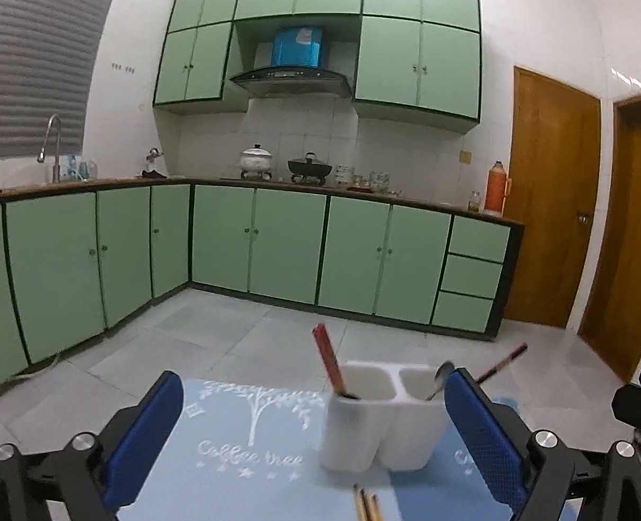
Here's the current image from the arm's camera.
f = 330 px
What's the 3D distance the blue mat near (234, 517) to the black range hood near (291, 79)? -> 2.2m
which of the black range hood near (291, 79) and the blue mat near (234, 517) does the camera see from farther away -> The black range hood
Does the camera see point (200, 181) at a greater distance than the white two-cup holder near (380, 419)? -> Yep
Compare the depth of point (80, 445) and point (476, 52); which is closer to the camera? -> Point (80, 445)
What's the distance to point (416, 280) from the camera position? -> 1.9m
